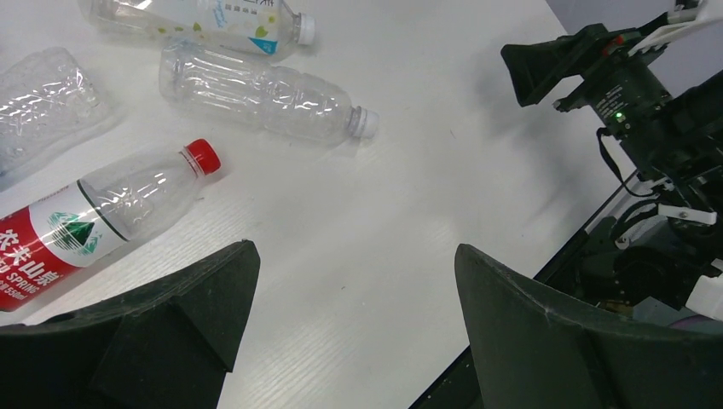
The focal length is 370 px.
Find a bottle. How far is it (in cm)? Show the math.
Location: (126, 202)
Opposite edges: (80, 179), (116, 248)
Size in pixels = √((116 - 80)² + (248 - 179)²) = 78 px
Actual size ≈ 6.0 cm
Distance from the camera = focal length × actual size / size in pixels = 370 × 6.0 / 78 = 28.5 cm
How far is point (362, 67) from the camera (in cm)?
45.1
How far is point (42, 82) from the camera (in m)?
0.29
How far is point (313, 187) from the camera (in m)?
0.40
